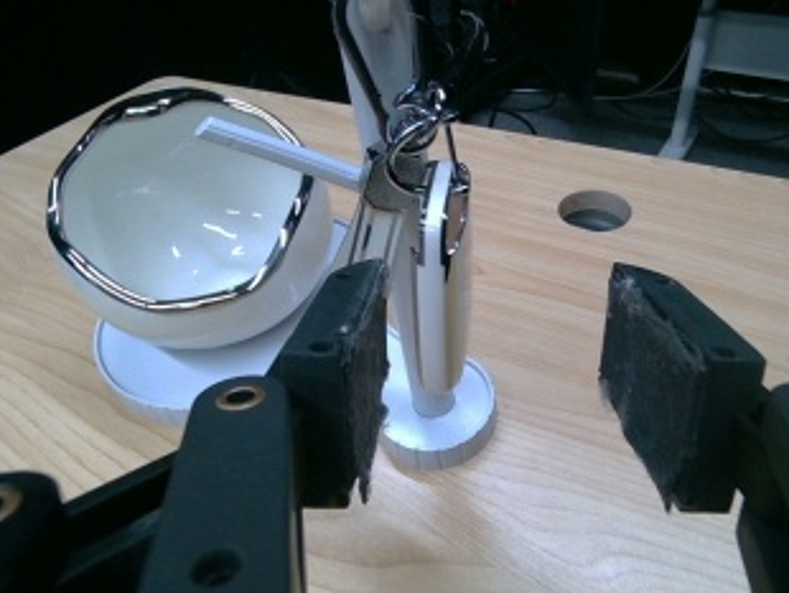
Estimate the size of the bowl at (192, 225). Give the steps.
True size: about 13.1 cm
Edge pixels: (95, 124), (286, 315)
Size in pixels = sqrt((286 - 95)^2 + (315 - 124)^2) = 270 px
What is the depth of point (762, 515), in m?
0.07
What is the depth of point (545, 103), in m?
1.97
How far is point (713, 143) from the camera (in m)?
1.70
